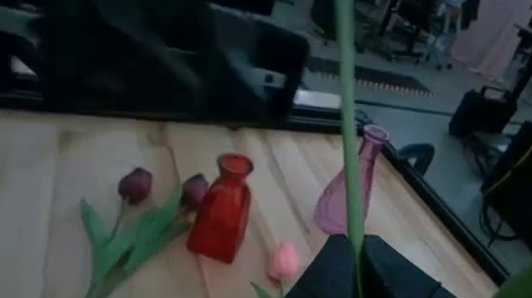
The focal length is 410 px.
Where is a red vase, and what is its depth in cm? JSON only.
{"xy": [221, 216], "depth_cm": 40.8}
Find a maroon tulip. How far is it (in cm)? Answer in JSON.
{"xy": [136, 181], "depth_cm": 45.2}
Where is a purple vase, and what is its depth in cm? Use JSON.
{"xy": [332, 203], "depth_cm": 51.8}
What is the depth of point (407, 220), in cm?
61.2
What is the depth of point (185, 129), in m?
0.613
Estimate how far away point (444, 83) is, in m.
4.419
